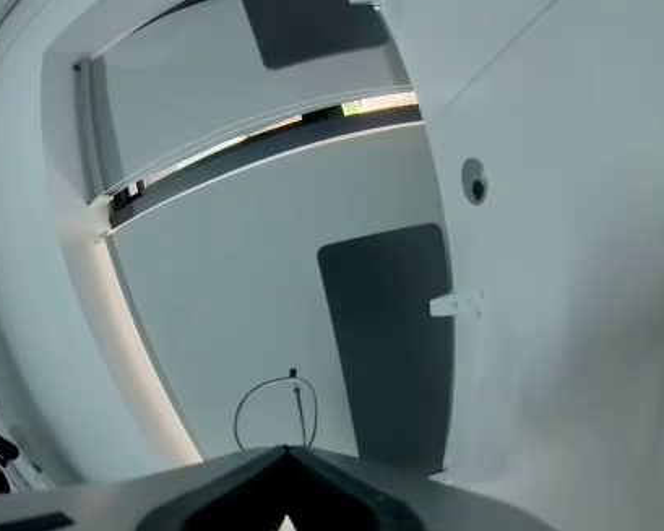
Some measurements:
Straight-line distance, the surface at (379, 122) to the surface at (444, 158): 33 cm.
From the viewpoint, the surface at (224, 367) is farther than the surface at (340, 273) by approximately 23 cm.
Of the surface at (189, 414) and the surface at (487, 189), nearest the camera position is the surface at (487, 189).
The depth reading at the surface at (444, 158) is 42 cm.
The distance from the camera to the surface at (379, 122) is 67 cm.
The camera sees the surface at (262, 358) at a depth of 69 cm.
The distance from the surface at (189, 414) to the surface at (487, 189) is 110 cm.
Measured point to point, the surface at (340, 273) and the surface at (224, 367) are 53 cm apart.
